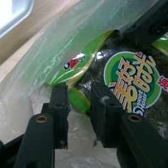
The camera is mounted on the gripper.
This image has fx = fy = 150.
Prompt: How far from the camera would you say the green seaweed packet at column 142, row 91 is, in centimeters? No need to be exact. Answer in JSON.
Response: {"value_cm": 14}

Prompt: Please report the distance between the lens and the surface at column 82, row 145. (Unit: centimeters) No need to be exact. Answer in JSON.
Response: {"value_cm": 11}

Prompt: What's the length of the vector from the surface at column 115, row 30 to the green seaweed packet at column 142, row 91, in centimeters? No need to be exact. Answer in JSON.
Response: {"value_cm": 6}

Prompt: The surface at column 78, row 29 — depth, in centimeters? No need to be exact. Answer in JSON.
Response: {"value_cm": 13}

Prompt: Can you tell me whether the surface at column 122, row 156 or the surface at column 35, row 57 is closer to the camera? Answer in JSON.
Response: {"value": "surface at column 122, row 156"}

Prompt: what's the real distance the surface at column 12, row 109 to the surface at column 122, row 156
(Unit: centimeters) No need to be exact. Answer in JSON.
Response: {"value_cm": 8}

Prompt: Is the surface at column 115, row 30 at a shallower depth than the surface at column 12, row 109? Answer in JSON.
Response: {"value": false}

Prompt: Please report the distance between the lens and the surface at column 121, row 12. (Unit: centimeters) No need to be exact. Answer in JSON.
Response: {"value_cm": 14}

